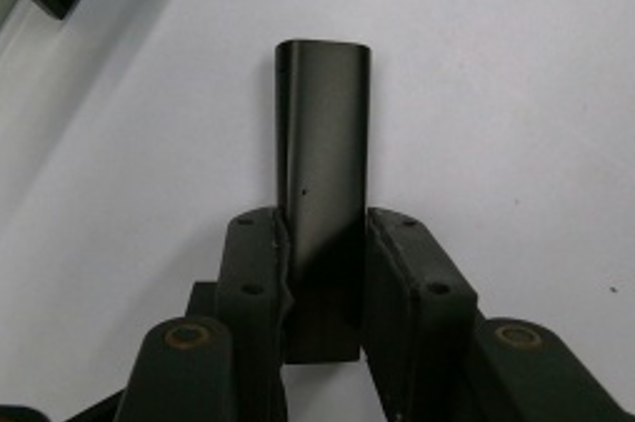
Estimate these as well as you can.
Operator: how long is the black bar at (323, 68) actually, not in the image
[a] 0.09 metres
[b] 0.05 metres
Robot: b
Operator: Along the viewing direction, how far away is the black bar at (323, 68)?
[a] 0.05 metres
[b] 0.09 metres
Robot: b
